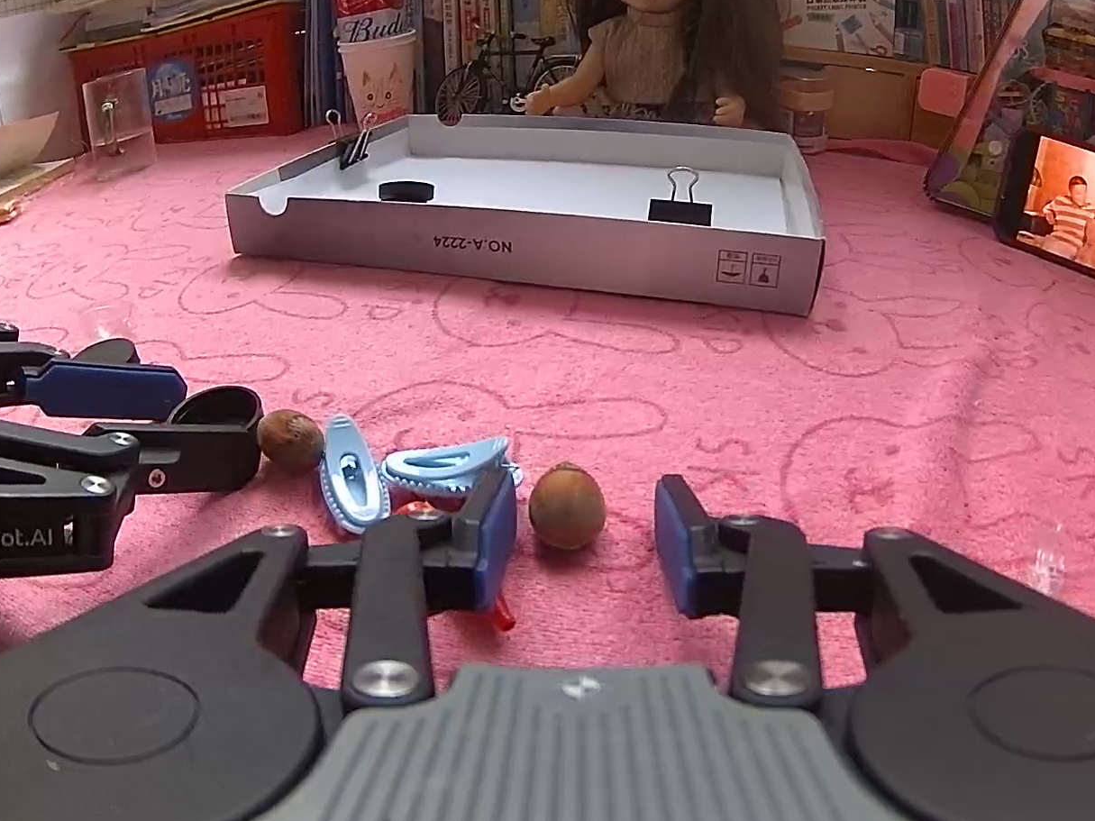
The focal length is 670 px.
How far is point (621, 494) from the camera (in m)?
0.184
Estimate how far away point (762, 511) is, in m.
0.176
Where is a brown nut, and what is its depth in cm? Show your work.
Pixel: (566, 504)
Edges: (551, 468), (582, 550)
Apparent size = √((582 - 551)² + (550 - 468)²) = 88 px
Physical size ≈ 2.2 cm
Depth = focal length × physical size / apparent size = 670 × 2.2 / 88 = 16.8 cm
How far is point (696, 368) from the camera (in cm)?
24.2
